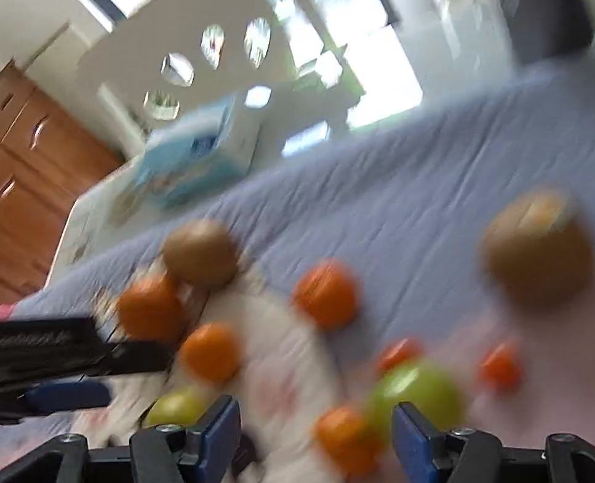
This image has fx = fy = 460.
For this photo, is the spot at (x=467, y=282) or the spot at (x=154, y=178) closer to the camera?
spot at (x=467, y=282)
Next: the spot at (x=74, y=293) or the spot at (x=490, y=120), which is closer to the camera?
spot at (x=490, y=120)
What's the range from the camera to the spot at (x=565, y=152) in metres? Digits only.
0.261
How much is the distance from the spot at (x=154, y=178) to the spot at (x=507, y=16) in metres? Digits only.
0.387
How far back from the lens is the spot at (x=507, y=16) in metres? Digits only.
0.313
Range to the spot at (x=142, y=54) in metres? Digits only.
0.604
